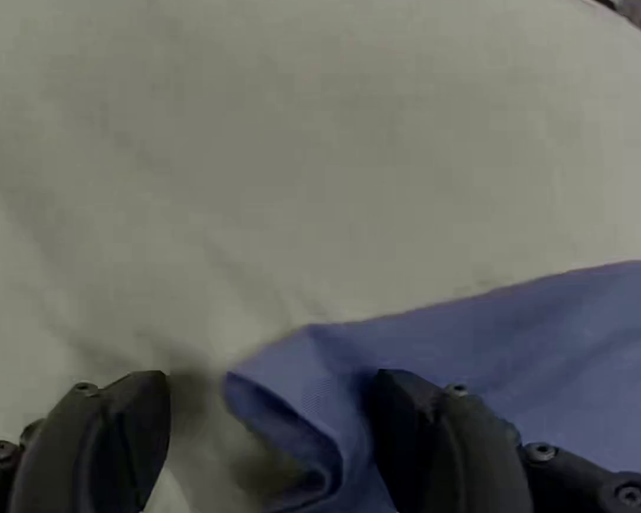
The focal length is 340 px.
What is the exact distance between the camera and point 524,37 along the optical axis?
0.820 ft

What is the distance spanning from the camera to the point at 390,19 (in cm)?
21.7

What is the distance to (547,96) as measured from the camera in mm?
218

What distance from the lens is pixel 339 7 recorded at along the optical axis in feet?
0.708

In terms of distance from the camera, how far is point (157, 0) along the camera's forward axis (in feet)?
0.658

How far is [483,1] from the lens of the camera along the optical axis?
27.7 centimetres

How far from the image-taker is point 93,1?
198 mm
